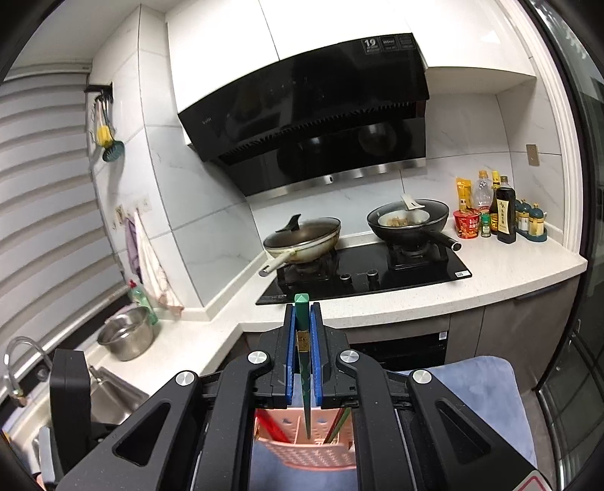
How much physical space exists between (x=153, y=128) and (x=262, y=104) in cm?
40.6

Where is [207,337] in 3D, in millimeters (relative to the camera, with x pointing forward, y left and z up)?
(700, 322, -278)

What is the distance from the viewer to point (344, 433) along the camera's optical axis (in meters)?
0.289

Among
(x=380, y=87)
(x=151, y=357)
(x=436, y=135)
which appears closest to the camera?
(x=380, y=87)

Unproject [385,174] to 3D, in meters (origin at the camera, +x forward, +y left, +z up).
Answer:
(1.005, -0.382, 0.373)

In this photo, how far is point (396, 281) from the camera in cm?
72.5

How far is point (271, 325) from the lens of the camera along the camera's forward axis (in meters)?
0.722

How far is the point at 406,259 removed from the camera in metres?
0.815

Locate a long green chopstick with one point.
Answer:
(304, 363)

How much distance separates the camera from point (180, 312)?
0.825 m

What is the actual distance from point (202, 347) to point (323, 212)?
826mm

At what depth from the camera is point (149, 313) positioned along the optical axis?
74.2 centimetres

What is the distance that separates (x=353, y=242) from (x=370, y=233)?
0.095 meters

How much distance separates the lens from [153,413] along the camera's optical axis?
47 mm

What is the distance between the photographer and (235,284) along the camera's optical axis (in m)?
0.990

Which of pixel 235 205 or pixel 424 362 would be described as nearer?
pixel 424 362

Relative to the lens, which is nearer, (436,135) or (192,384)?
(192,384)

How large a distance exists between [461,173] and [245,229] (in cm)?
112.6
